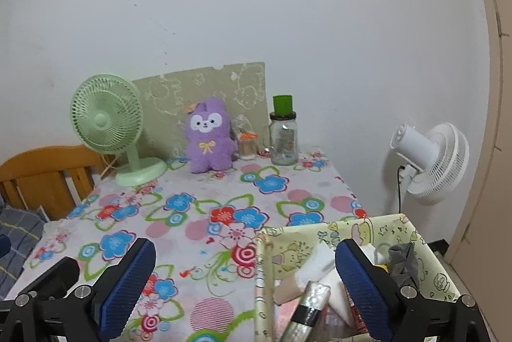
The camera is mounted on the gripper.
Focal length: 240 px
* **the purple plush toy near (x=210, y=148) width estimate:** 12.7 centimeters.
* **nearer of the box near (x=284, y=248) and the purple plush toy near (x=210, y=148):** The box.
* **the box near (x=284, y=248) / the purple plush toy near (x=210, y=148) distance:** 42.9 centimeters.
